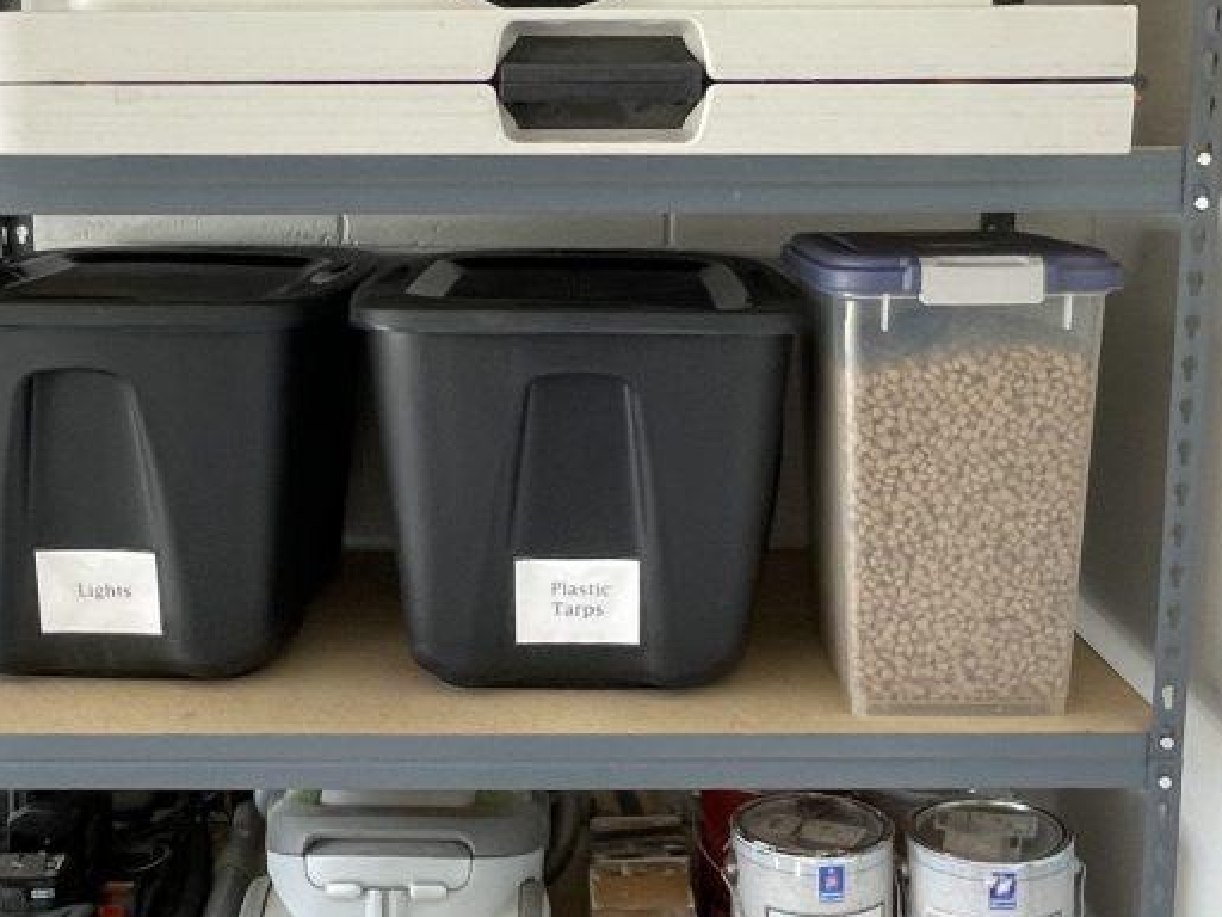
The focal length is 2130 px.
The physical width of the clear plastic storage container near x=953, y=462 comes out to 0.9 feet.
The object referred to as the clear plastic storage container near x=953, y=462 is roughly 1.5 feet long.
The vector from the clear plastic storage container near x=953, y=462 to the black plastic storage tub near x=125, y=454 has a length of 2.7 feet.
